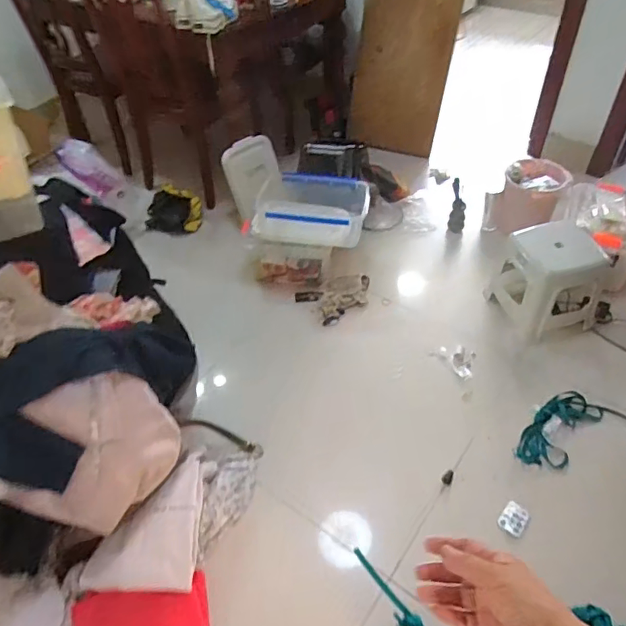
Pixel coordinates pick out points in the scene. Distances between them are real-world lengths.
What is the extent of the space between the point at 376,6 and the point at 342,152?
0.612 metres

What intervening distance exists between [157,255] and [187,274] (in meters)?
0.161

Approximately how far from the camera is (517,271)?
1.549 meters

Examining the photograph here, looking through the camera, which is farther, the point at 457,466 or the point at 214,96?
the point at 214,96

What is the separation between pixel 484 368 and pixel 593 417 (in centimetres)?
30.5

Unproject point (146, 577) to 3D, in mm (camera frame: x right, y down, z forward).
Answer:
(-395, 625, 1218)

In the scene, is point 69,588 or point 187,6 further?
point 187,6

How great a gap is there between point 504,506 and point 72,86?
8.433ft

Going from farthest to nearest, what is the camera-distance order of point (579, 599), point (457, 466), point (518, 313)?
1. point (518, 313)
2. point (457, 466)
3. point (579, 599)

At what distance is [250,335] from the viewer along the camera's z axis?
5.798 feet

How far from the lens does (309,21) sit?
2243 millimetres

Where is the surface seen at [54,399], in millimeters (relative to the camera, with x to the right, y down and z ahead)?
(-540, 181, 1077)

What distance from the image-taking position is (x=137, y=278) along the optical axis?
1.541 meters

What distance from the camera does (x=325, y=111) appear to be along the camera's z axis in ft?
7.908

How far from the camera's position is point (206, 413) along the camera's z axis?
4.973ft

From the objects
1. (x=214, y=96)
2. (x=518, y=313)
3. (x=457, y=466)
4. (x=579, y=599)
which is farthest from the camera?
(x=214, y=96)

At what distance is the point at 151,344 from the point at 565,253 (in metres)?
1.174

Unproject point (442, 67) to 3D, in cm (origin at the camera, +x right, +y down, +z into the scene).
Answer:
(55.2, -104.5, 218.7)

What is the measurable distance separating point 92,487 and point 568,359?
4.290ft

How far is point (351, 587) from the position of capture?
1175mm

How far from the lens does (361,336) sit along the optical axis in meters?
1.650

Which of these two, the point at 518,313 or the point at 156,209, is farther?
the point at 156,209

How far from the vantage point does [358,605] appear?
1145 mm
